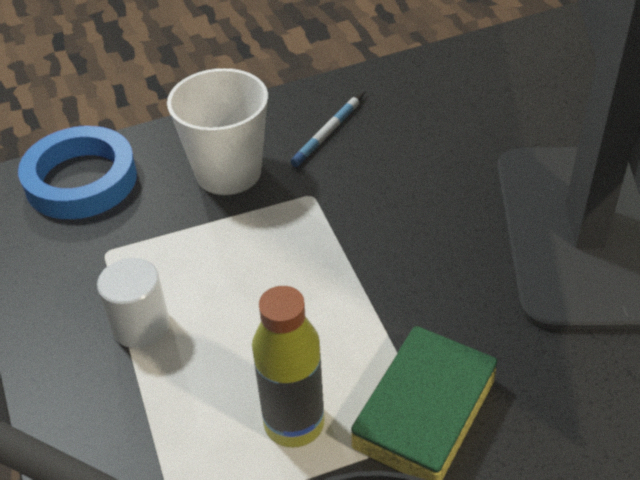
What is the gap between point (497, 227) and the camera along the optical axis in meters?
0.816

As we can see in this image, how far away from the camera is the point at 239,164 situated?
830 millimetres

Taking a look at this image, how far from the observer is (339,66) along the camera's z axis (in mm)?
2352

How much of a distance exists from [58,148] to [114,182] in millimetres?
90

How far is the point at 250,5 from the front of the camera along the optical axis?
8.448 ft

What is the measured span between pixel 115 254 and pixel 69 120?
59.99 inches

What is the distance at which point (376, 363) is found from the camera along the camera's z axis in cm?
71.6

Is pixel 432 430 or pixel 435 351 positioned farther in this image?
pixel 435 351

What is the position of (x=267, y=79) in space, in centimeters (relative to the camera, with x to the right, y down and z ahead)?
(-13.5, -41.4, 232.4)

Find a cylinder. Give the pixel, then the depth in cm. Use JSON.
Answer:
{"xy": [134, 302], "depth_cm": 69.5}

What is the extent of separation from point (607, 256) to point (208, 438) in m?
0.370

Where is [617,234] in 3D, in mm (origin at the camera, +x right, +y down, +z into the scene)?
(261, -5, 791)

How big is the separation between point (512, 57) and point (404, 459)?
532mm

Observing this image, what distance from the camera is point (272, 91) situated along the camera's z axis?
97.1 cm

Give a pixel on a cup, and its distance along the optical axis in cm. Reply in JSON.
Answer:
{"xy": [226, 147], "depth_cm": 80.6}

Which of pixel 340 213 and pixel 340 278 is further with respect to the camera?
pixel 340 213

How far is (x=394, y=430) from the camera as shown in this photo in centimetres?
64.1

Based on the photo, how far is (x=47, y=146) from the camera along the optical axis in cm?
88.3

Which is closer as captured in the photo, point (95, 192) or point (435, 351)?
point (435, 351)
